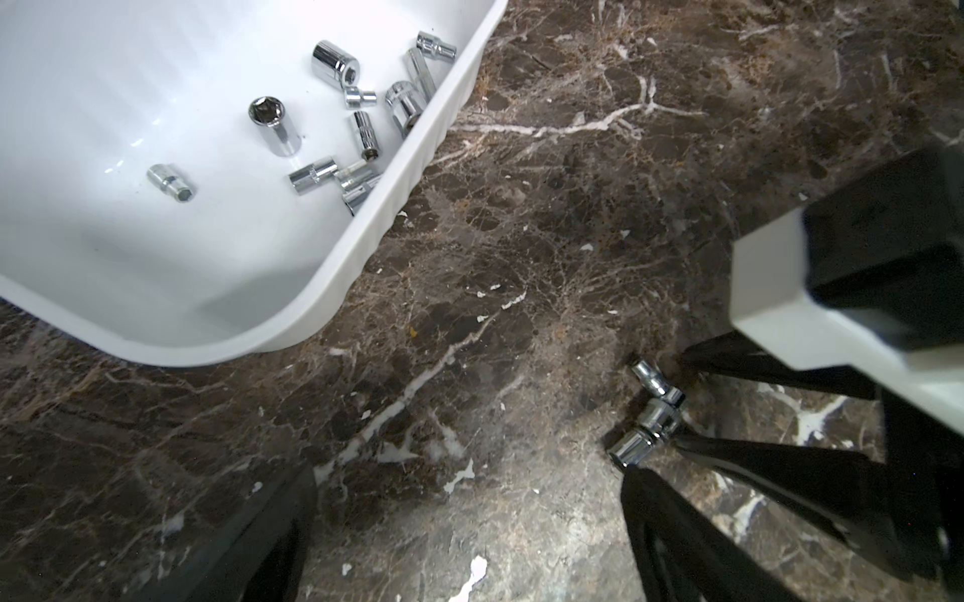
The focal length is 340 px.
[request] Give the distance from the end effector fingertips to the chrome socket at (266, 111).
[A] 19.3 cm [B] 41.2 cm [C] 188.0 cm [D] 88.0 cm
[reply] [A] 19.3 cm
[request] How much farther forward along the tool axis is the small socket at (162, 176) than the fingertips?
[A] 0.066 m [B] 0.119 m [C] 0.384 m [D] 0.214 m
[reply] [B] 0.119 m
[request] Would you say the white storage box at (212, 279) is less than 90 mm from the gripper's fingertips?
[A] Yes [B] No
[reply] [B] No
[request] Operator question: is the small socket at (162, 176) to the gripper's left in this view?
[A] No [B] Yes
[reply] [B] Yes
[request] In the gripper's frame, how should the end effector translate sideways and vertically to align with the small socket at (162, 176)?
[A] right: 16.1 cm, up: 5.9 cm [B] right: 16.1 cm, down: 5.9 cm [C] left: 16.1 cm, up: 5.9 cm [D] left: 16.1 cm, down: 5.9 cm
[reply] [C] left: 16.1 cm, up: 5.9 cm
